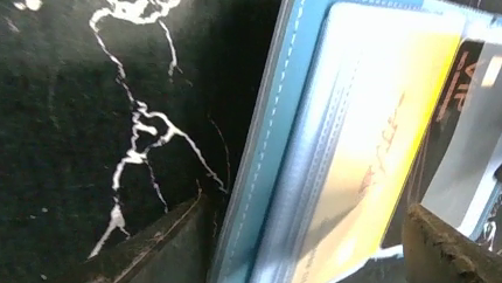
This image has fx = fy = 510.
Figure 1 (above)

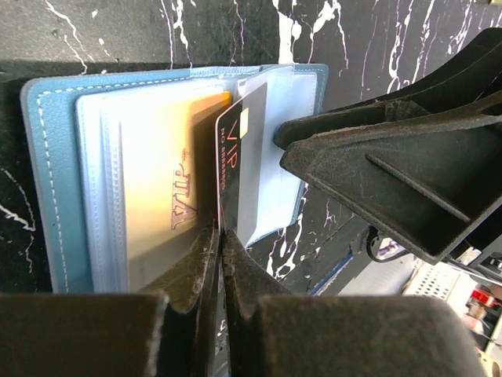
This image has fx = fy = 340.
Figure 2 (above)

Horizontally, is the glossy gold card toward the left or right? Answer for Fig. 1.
Right
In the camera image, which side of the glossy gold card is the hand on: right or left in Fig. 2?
Right
